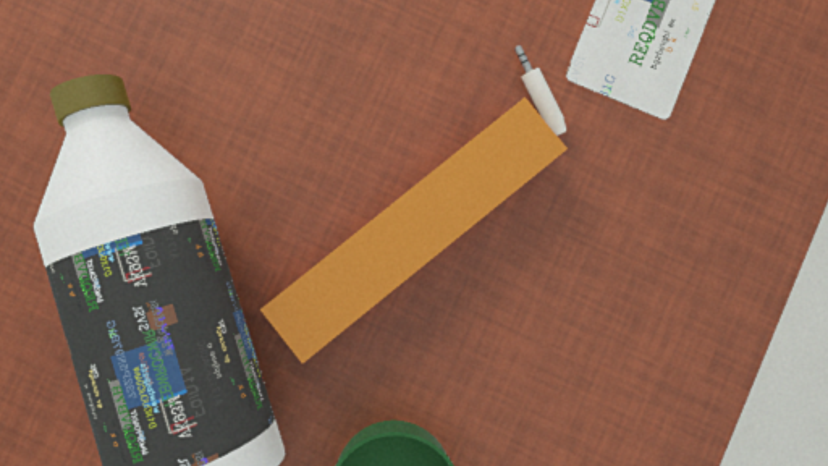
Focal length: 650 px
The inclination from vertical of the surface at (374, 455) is 90°.
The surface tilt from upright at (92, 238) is 87°.
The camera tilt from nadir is 3°.
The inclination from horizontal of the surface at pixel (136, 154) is 54°.
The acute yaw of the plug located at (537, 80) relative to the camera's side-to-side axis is 65°.
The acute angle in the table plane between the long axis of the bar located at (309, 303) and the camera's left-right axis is 39°.
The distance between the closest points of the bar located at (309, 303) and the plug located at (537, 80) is 0.4 cm.
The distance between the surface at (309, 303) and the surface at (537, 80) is 14.8 cm.
